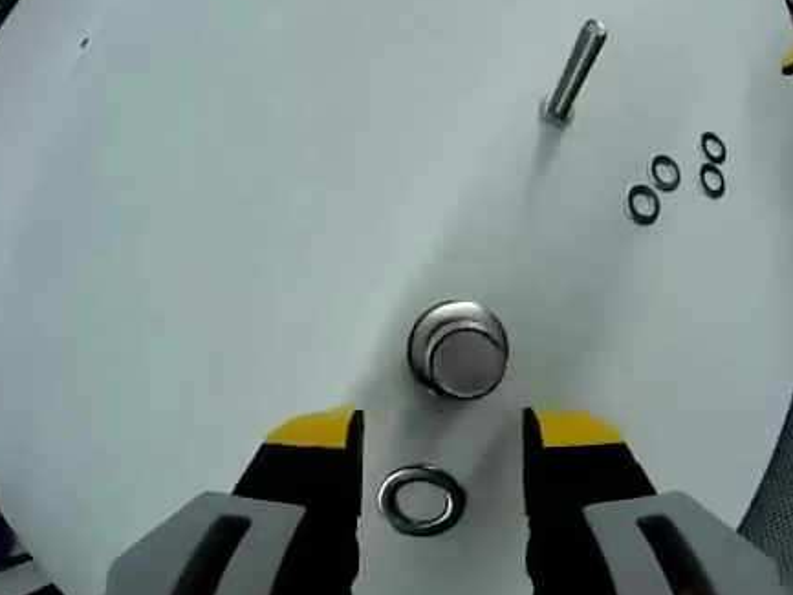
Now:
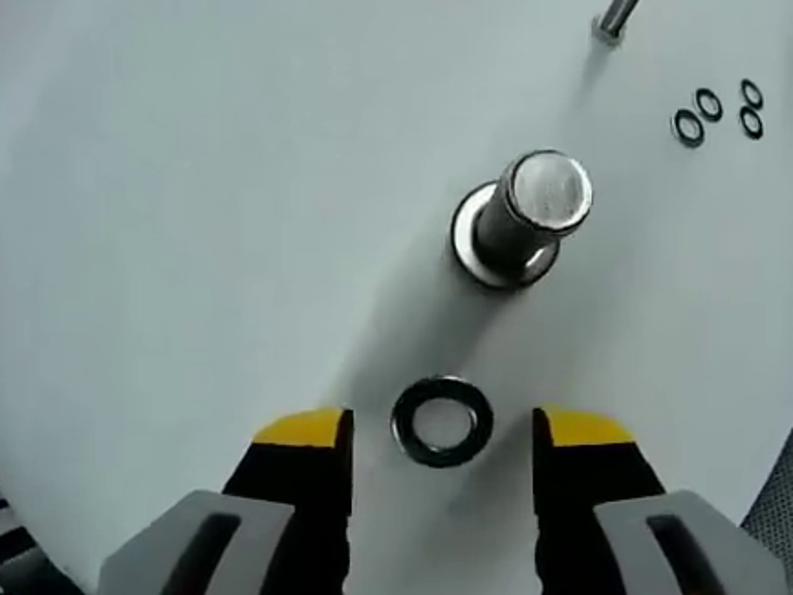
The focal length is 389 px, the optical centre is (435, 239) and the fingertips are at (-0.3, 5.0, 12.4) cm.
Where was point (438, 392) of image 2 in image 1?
[417, 478]
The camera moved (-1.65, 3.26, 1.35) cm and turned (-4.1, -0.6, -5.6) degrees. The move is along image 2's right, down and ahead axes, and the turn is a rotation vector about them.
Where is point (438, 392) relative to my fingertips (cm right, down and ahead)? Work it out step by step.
Match in image 1: (417, 478)
Lens distortion: too large to triangulate
Depth ≈ 13.2 cm
Right of the camera ≈ 0.1 cm
Down from the camera ≈ 5.5 cm
From the fingertips = (right, down, depth) − fingertips = (0.1, 5.5, 13.2) − (-0.3, 5.0, 12.4) = (0.4, 0.5, 0.8) cm
Between the fingers? maybe
